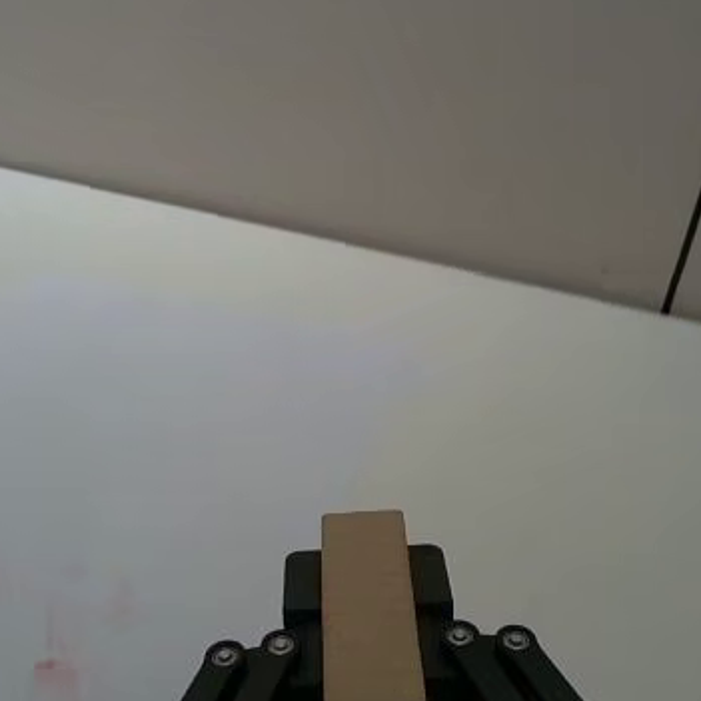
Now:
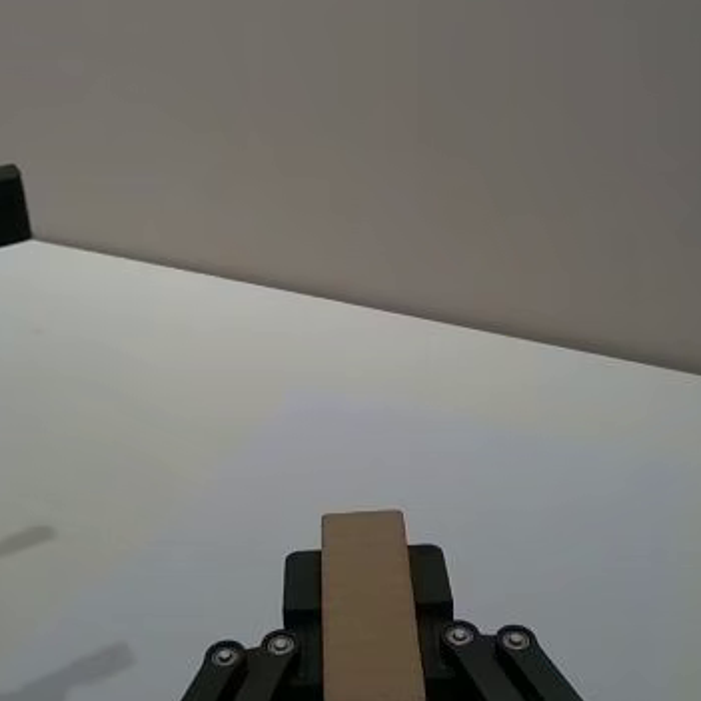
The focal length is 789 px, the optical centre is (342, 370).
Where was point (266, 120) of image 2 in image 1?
out of view
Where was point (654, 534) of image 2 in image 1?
[380, 416]
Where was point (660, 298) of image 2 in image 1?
[436, 191]
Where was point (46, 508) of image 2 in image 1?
out of view
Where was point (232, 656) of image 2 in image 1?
on the gripper
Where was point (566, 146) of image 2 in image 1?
[339, 25]
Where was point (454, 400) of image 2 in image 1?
[212, 289]
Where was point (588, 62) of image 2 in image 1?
out of view
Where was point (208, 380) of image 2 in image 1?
out of view
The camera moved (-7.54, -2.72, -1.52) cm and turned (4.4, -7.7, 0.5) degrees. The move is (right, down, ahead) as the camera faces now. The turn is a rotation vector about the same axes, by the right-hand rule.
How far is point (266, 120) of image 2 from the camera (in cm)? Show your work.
Same point in image 1: out of view, so can't triangulate
Depth ≈ 54.3 cm
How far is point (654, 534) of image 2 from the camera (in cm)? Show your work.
Same point in image 1: (380, 416)
Lens distortion: small
With the camera's turn undone = (380, 416) rotated by (-4.4, 7.7, -0.5) degrees = (489, 478)
Shift in x = 489 - 654 = -165 px
Pixels from centre = 489 - 342 = 147 px
Depth = (focal length × move right - pixels from centre × move ahead) / shift = (789 × (-7.54) - 147 × (-1.52)) / (-165) = (-5949.06 - (-223.44)) / (-165) = -5725.62 / (-165) = 34.7 cm
